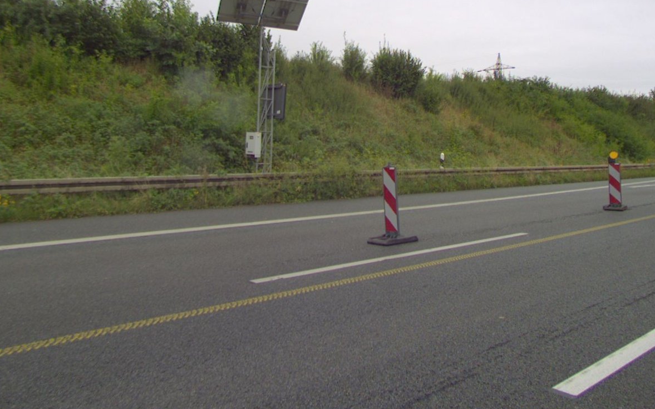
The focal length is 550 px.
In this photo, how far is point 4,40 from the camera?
1873 cm

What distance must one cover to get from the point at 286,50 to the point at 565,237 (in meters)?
20.2

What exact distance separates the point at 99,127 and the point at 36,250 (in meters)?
9.73

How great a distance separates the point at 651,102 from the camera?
200ft

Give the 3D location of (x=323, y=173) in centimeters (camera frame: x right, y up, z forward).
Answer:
(-14, 88, 1595)

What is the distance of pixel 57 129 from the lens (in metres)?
15.6

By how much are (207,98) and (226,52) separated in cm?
382

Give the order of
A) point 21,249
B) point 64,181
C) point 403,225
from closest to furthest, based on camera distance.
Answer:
1. point 21,249
2. point 403,225
3. point 64,181

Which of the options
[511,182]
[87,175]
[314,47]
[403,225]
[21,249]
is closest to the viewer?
[21,249]

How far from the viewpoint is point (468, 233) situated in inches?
384

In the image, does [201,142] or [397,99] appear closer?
[201,142]

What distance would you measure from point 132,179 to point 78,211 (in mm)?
1631

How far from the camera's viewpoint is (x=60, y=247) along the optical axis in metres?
7.96

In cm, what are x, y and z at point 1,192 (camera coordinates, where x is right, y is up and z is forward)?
(-651, 22, 1087)

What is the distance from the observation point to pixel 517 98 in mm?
42980

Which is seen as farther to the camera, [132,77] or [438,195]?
[132,77]

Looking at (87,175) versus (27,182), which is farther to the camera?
(87,175)

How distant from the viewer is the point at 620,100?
191 feet

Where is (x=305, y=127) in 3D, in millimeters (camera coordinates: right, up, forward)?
(-925, 3062, 22735)

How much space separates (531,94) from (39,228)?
42105 millimetres

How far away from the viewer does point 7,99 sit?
16565mm

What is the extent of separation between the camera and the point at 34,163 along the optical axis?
1419 cm

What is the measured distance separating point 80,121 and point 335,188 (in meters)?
7.95
